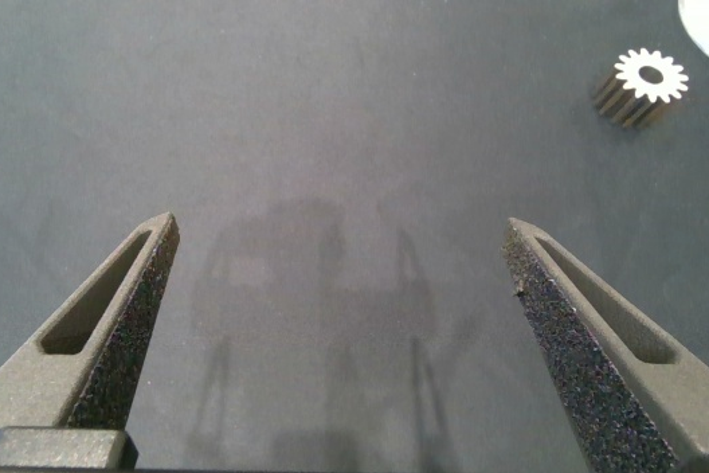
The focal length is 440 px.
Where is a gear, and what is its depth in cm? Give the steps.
Pixel: (645, 82)
Edges: (613, 70), (666, 107)
Span in the image = sqrt((666 - 613)**2 + (107 - 70)**2) = 65 px
Actual span ~ 3.7 cm
Depth = focal length * actual span / span in the image = 440 * 3.7 / 65 = 25.0 cm
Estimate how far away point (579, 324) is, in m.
0.089
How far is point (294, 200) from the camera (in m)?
0.262
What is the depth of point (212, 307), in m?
0.237
